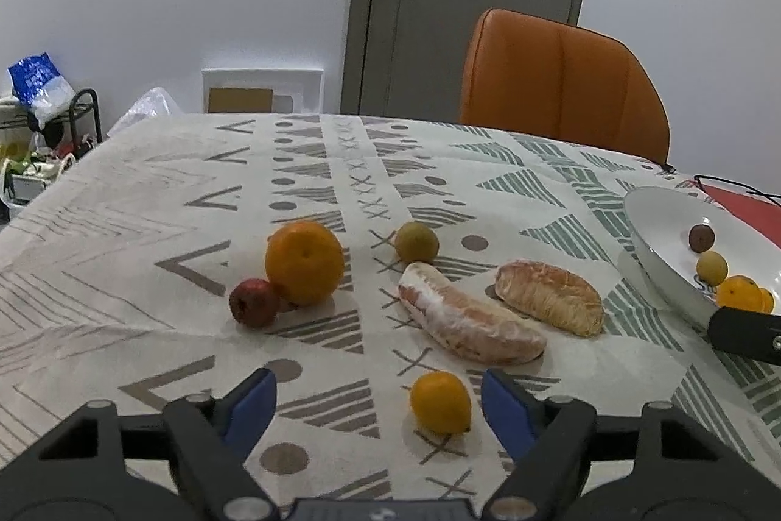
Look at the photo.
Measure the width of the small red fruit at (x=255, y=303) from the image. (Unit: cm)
2.4
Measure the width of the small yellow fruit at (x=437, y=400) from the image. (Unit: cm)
2.5
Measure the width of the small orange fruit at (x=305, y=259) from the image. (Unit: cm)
4.0
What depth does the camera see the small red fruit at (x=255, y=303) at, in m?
0.210
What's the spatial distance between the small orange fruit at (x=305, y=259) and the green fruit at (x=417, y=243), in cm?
7.4
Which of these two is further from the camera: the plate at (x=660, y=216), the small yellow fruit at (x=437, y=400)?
plate
